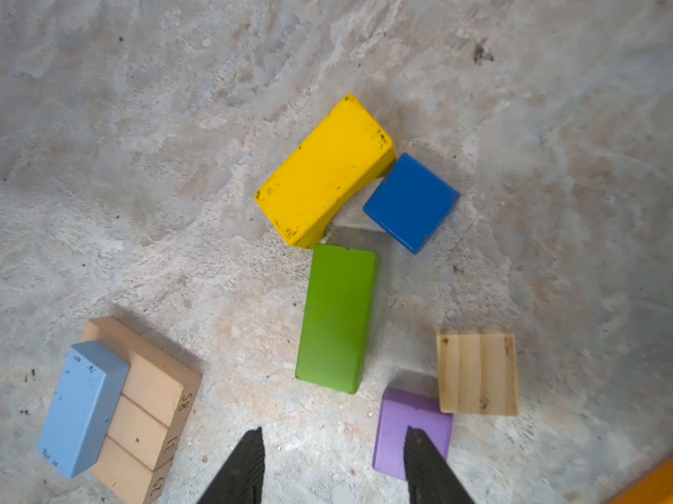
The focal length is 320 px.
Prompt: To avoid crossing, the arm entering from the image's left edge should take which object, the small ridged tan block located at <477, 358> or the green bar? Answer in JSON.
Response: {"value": "the green bar"}

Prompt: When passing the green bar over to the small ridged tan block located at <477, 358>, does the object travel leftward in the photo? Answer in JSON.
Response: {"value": "no"}

